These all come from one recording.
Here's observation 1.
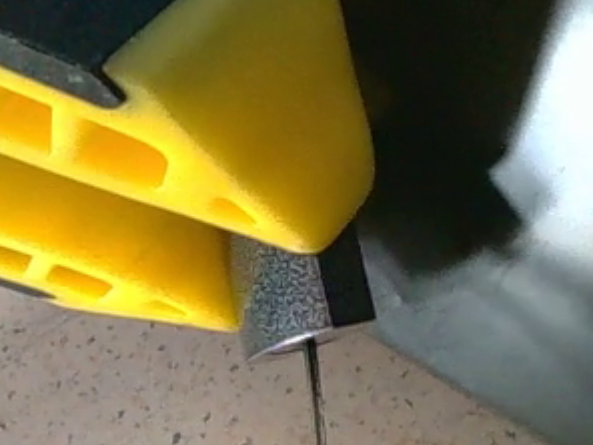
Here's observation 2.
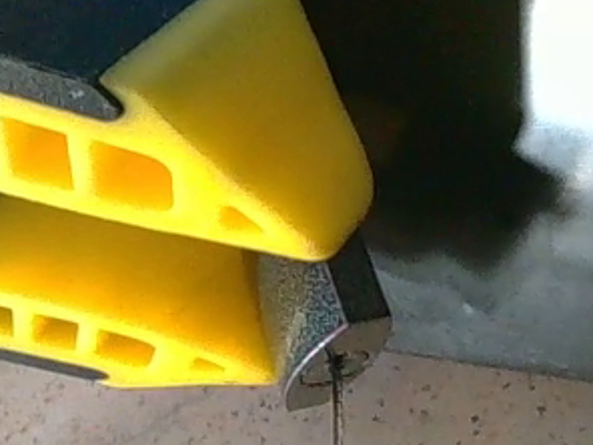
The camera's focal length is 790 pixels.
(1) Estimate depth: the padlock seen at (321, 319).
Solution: around 11 centimeters
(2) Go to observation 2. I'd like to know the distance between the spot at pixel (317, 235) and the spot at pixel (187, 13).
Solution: around 3 centimeters
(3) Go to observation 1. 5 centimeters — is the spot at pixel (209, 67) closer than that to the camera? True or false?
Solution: false
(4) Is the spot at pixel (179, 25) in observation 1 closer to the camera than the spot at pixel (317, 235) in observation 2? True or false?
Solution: true
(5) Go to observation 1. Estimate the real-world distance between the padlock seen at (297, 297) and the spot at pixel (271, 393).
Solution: around 15 centimeters
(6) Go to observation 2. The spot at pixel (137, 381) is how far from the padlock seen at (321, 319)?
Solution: around 5 centimeters
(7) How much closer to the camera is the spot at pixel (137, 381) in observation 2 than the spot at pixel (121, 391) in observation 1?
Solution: 14 centimeters
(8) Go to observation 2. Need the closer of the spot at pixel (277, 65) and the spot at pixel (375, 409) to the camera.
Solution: the spot at pixel (277, 65)
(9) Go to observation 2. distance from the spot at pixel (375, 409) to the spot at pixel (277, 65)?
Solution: around 17 centimeters
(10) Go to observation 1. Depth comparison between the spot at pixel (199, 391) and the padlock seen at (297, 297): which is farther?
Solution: the spot at pixel (199, 391)
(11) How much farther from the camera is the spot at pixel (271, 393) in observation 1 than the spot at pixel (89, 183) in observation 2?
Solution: 15 centimeters
